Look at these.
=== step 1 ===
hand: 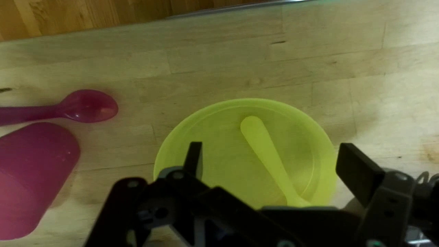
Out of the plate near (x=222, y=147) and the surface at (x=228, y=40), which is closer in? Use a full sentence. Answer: Between the plate near (x=222, y=147) and the surface at (x=228, y=40), the one closer to the camera is the surface at (x=228, y=40).
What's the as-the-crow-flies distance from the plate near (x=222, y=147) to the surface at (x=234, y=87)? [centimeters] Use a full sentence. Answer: Measured point to point, the plate near (x=222, y=147) and the surface at (x=234, y=87) are 6.5 centimeters apart.
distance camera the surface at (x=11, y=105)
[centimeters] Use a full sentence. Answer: In this image, the depth of the surface at (x=11, y=105) is roughly 23.8 centimeters.
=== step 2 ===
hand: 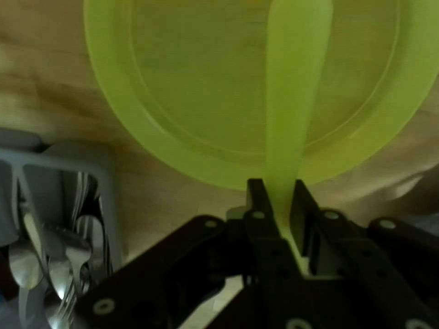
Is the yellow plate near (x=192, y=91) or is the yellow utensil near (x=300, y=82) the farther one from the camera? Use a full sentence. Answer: Of the yellow plate near (x=192, y=91) and the yellow utensil near (x=300, y=82), the one with the larger depth is the yellow plate.
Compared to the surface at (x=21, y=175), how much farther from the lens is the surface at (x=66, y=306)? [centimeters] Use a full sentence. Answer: The additional distance from the camera to the surface at (x=66, y=306), beyond the surface at (x=21, y=175), is 12.2 centimeters.
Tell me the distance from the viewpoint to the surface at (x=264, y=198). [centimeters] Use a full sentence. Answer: Judging by eye, the surface at (x=264, y=198) is 14.4 centimeters from the camera.
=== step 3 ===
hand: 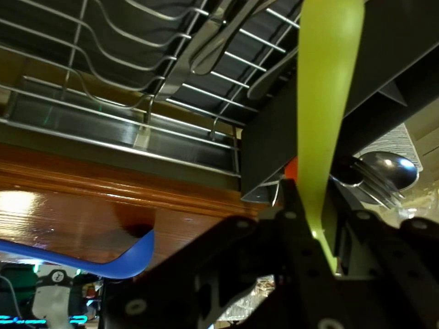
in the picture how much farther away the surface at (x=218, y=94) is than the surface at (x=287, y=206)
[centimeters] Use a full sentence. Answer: The range offset of the surface at (x=218, y=94) beyond the surface at (x=287, y=206) is 26.6 centimeters.
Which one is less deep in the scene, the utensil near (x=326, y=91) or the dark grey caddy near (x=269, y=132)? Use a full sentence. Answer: When the utensil near (x=326, y=91) and the dark grey caddy near (x=269, y=132) are compared by distance to the camera, the closer is the utensil.
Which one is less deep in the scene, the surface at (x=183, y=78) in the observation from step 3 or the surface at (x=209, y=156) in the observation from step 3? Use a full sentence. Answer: The nearer to the camera, of the surface at (x=183, y=78) in the observation from step 3 and the surface at (x=209, y=156) in the observation from step 3, is the surface at (x=183, y=78) in the observation from step 3.
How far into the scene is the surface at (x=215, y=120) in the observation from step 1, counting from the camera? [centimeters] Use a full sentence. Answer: From the lens, the surface at (x=215, y=120) in the observation from step 1 is about 24.6 centimeters away.
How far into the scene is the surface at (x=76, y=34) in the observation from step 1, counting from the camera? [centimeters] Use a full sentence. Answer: Measured from the camera, the surface at (x=76, y=34) in the observation from step 1 is 21.2 centimeters away.
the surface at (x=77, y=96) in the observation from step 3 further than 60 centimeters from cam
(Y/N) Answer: N
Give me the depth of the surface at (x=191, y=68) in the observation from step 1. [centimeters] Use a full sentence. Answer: In camera coordinates, the surface at (x=191, y=68) in the observation from step 1 has a depth of 22.3 centimeters.
